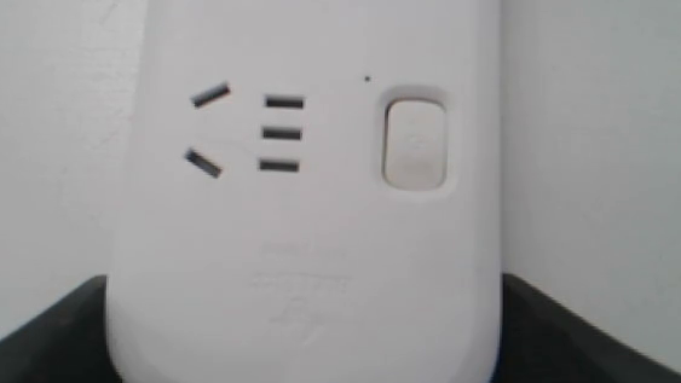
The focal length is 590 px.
> Which side of the power strip needs a block so the switch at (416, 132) can't slide sideways into it, right or left, from the camera's view?
right
> In pixel coordinates where y counts downward from the top row, which of the switch or the power strip has the larger y value?
the power strip
> The arm sets a ruler down so it separates the switch from the power strip. Which side of the ruler is the power strip on in the image, left or right?
left
> If the items were listed from top to bottom as they appear in the image, would the power strip come after the switch?
yes
